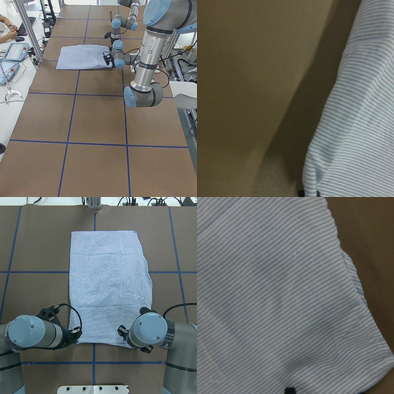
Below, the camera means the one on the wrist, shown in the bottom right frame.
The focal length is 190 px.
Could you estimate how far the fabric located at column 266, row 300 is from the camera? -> Estimated at 14 cm.
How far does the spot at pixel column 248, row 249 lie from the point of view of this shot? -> Looks like 14 cm.
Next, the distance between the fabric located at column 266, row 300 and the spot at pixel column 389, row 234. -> ~11 cm
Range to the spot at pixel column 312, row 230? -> Around 13 cm.
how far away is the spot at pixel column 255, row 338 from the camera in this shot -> Roughly 15 cm from the viewpoint.
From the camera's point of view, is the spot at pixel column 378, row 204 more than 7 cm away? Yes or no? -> Yes
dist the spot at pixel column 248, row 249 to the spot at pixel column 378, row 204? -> About 10 cm, straight-line.
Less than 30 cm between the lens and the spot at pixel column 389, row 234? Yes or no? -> Yes
